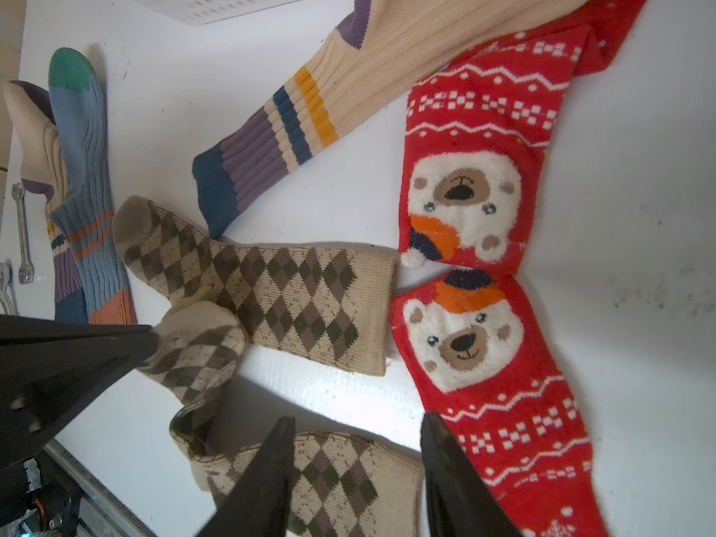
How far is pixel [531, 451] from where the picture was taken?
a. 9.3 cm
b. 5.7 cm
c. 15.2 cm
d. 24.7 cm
c
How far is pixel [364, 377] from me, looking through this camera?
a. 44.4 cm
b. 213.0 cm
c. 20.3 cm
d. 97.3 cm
c
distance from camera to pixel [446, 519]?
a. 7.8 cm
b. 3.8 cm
a
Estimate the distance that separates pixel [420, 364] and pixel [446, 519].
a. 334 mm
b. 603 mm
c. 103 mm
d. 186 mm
c
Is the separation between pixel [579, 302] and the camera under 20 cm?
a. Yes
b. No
a
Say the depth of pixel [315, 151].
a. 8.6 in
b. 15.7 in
a
